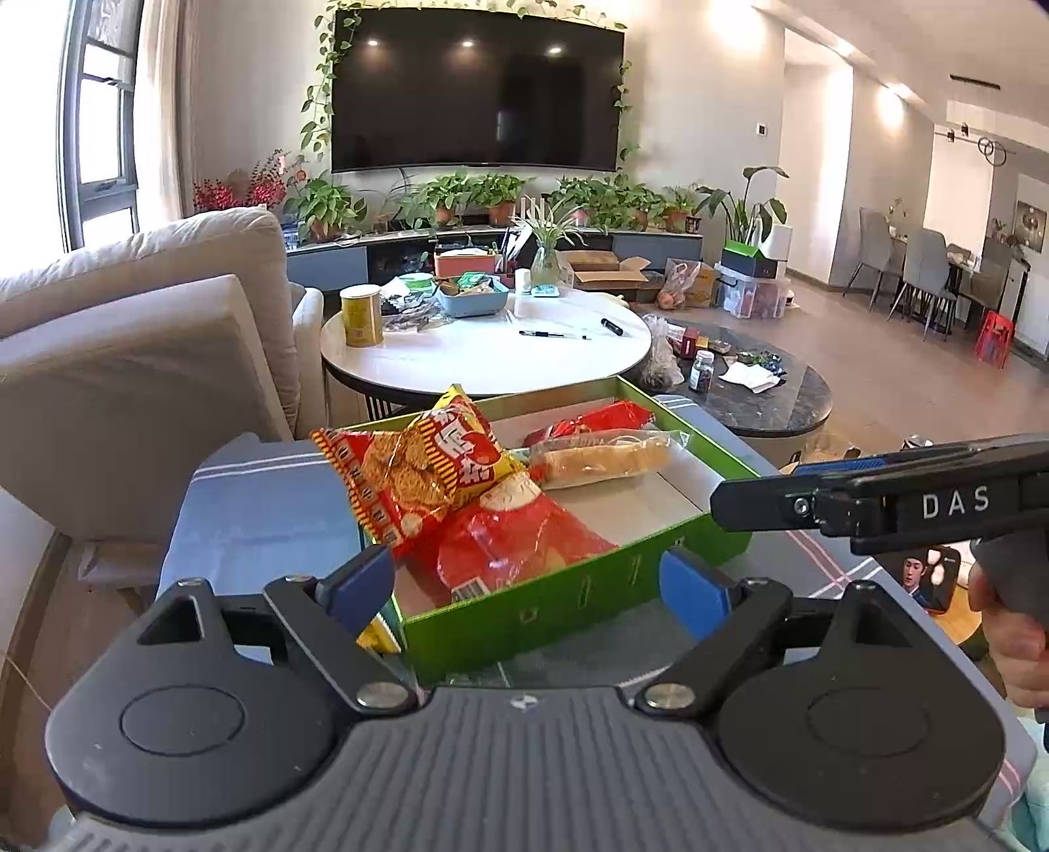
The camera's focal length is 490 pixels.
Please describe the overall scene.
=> The photo shows a bright living room viewed from behind a dark gripper with blue pads. In front of it, an open green box of packaged food rests on a blue-grey cloth, and a second gripper is held by a hand on the right. Beyond are a light-coloured sofa, round tables, a wall-mounted screen surrounded by plants, and a dining area in the background.
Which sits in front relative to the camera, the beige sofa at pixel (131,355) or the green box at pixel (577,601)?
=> green box
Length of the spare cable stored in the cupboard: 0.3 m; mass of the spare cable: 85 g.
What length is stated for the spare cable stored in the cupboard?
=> The stated length of the spare cable is 0.3 m.
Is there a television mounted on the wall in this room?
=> Yes, a large television is mounted on the wall.
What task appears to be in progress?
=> Handling packaged snacks in a box
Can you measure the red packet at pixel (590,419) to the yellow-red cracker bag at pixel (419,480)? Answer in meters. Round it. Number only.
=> 0.16
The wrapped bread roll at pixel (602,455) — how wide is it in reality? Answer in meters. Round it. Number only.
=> 0.04
